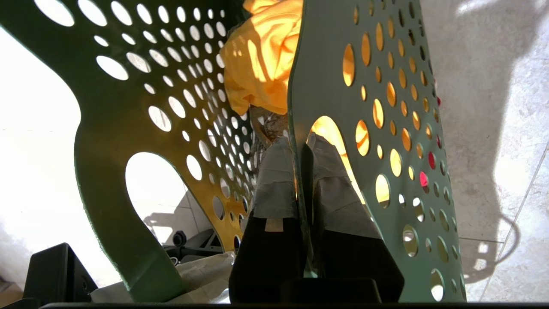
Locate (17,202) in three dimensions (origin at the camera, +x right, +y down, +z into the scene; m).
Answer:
(-0.980, 0.200, 1.043)

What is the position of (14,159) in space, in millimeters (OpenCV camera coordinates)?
(-876, 31, 923)

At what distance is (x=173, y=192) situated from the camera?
2.324ft

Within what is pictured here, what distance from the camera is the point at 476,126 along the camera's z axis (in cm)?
43.6

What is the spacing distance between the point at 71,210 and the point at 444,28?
1.169 m

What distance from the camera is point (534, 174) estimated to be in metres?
0.447

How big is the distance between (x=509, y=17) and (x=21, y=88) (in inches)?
41.91

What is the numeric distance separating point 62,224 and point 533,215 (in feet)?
4.445

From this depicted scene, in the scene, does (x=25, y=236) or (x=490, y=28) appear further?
(x=25, y=236)

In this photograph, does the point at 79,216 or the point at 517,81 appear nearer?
the point at 517,81

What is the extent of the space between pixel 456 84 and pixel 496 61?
0.054m

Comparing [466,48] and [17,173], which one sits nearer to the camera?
[466,48]

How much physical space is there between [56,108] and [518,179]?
41.08 inches

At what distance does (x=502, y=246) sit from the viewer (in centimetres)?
53.0

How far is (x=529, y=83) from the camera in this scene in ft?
1.277

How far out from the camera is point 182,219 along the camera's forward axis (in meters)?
0.716

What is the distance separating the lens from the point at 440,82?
0.422 metres

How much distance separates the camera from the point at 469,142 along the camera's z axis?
0.450 m

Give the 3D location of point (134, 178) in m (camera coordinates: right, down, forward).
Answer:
(-0.385, 0.074, 0.748)

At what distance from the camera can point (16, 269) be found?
120.2 cm

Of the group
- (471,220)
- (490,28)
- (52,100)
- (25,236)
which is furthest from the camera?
(25,236)

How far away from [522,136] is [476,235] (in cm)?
21.8

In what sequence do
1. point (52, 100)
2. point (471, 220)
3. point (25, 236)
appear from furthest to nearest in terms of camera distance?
point (25, 236), point (52, 100), point (471, 220)
